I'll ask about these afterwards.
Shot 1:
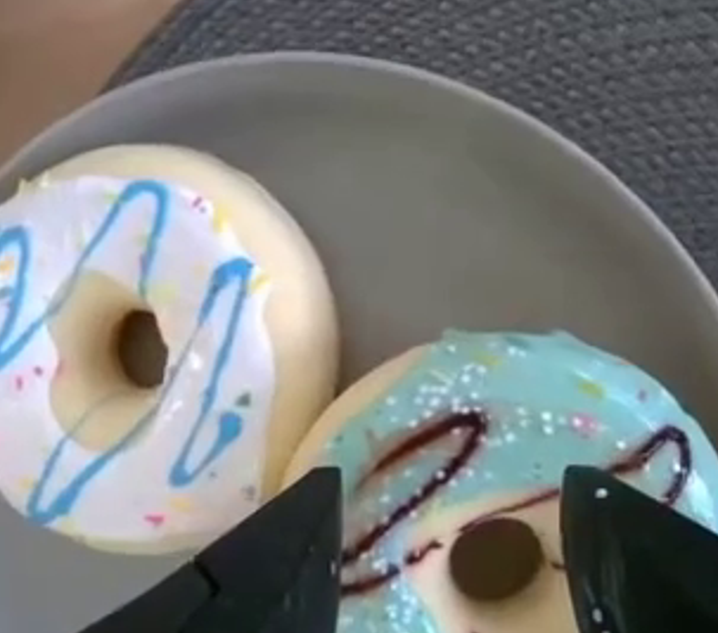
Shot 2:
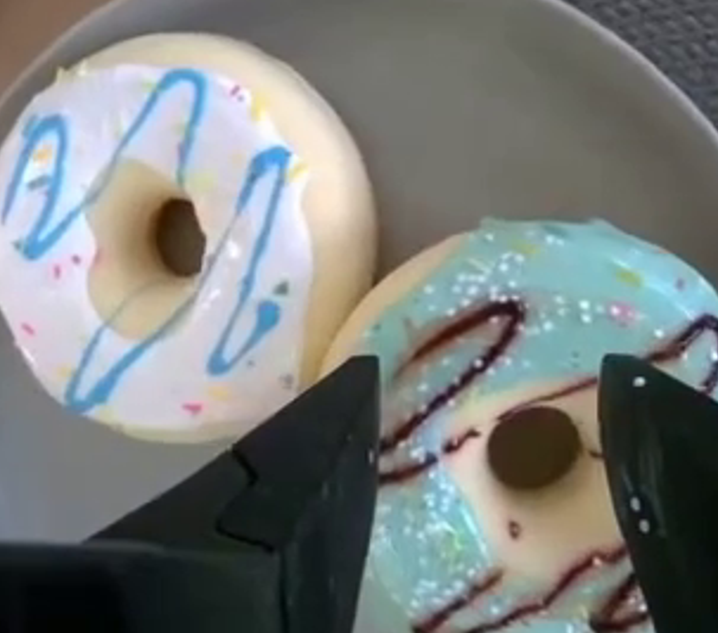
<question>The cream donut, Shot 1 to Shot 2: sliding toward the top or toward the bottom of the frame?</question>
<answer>Toward the top.</answer>
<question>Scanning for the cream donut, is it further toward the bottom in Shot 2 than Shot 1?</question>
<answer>No.</answer>
